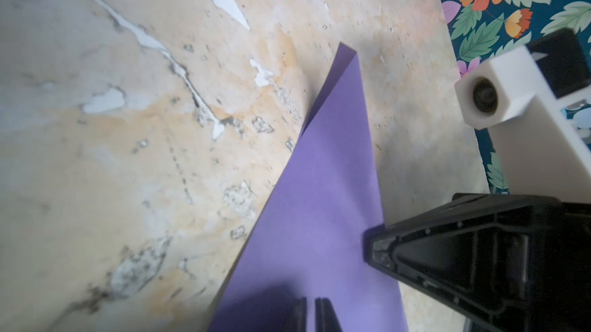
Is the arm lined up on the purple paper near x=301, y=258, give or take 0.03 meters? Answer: Yes
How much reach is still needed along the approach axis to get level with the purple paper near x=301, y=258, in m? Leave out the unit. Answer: 0.015
